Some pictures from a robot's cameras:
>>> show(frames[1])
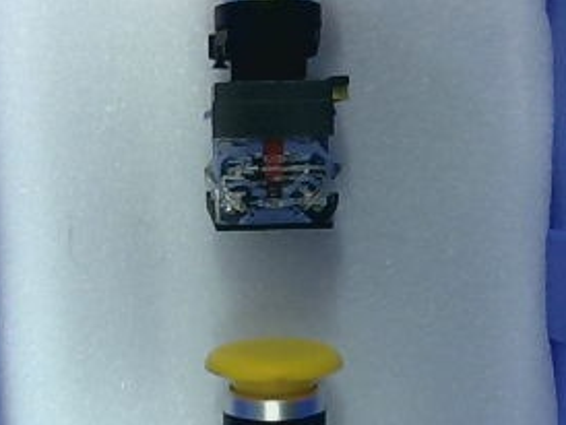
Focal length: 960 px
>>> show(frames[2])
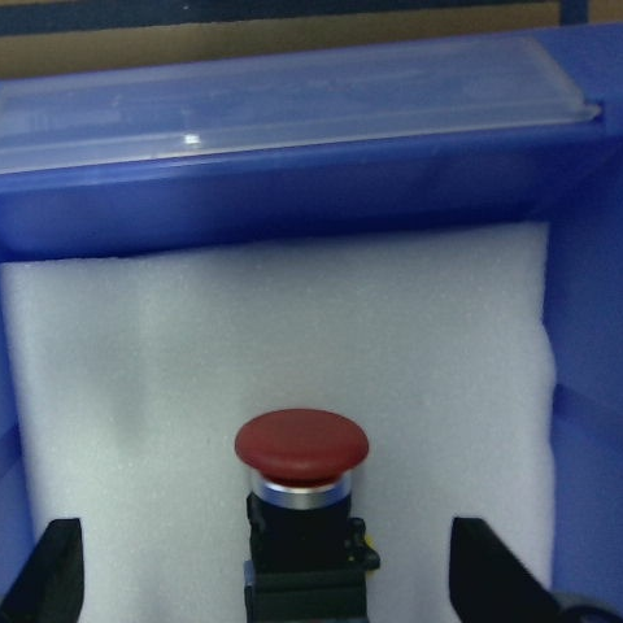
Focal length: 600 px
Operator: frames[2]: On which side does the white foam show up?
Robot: Right
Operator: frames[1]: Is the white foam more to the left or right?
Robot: Left
